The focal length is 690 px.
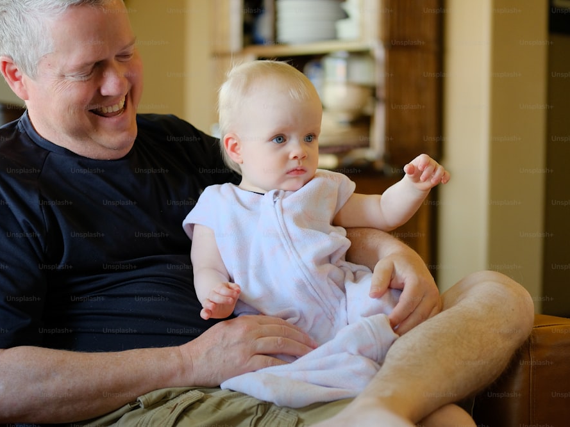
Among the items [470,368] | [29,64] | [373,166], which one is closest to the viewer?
[470,368]

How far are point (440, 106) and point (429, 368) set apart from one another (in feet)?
8.48

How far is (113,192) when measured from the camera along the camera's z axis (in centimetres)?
152

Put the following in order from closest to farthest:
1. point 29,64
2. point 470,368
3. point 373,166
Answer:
point 470,368 → point 29,64 → point 373,166

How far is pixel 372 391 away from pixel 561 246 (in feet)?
9.85

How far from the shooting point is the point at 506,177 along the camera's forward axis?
3.40 meters

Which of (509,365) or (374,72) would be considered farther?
(374,72)

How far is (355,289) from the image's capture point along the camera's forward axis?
141 cm

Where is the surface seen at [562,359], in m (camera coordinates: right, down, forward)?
(0.55, 0.29, 1.38)

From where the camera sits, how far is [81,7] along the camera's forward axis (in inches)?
57.1

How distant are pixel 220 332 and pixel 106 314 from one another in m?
0.27

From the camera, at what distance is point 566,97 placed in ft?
12.1

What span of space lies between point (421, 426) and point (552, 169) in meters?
2.91

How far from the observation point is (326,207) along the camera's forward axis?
59.5 inches

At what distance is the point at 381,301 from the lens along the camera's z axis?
1.36m

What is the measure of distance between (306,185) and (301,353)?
362 millimetres

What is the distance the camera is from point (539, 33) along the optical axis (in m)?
3.46

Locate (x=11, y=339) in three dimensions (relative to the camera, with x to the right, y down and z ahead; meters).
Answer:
(-0.50, 0.23, 1.25)

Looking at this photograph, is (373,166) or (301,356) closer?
(301,356)

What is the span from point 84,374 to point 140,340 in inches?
6.8

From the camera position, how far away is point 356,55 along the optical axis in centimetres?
354

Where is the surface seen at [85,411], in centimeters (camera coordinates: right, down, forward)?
(-37, 37, 128)

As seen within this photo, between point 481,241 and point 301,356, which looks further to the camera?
point 481,241
